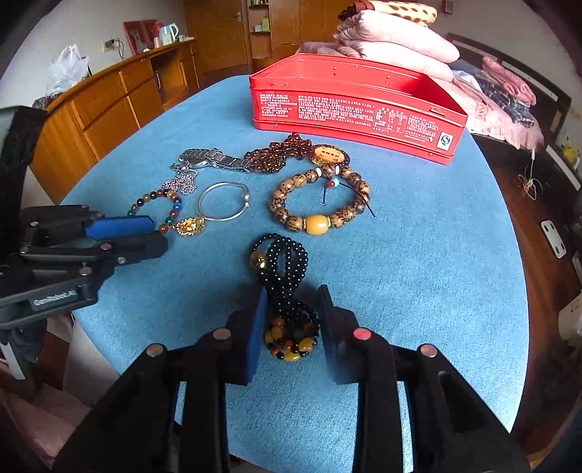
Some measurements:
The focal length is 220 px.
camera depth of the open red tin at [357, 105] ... 7.5 inches
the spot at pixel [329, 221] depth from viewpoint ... 5.8 inches
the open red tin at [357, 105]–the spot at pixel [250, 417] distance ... 10.4 inches
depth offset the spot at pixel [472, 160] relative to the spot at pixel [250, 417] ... 5.2 inches
